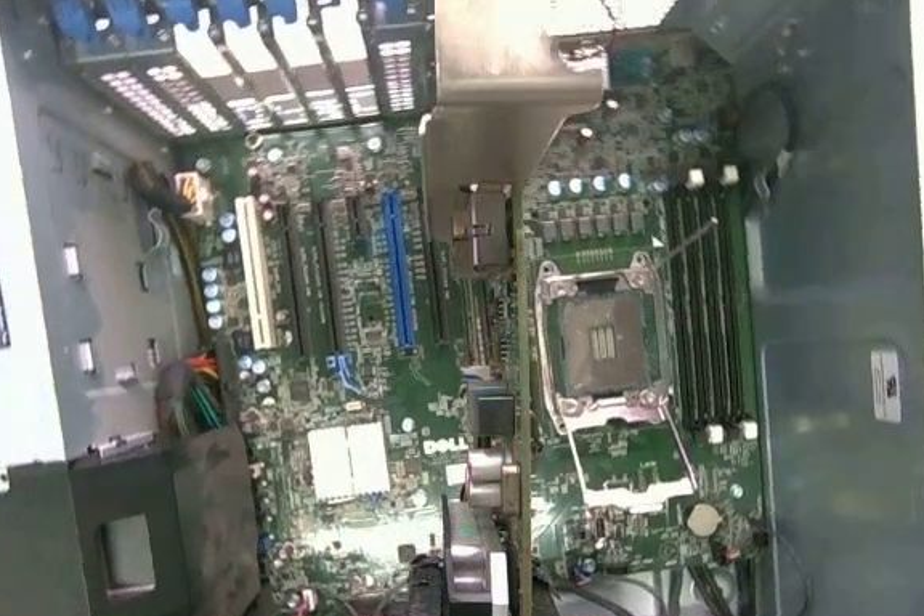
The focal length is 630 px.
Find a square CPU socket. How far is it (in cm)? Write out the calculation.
Position in the image: (605, 363)
Edges: (606, 295), (606, 395)
Span in pixels = 395 - 295 = 100 px
True span ≈ 5.9 cm
Distance from the camera = focal length × true span / span in pixels = 630 × 5.9 / 100 = 37.2 cm
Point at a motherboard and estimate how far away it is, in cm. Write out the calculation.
Position in the image: (356, 344)
Edges: (221, 363), (744, 292)
Span in pixels = √((744 - 221)² + (363 - 292)²) = 528 px
True span ≈ 31.0 cm
Distance from the camera = focal length × true span / span in pixels = 630 × 31.0 / 528 = 37.0 cm
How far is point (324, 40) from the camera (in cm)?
26.9
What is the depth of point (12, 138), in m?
0.22
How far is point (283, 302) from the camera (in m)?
0.37
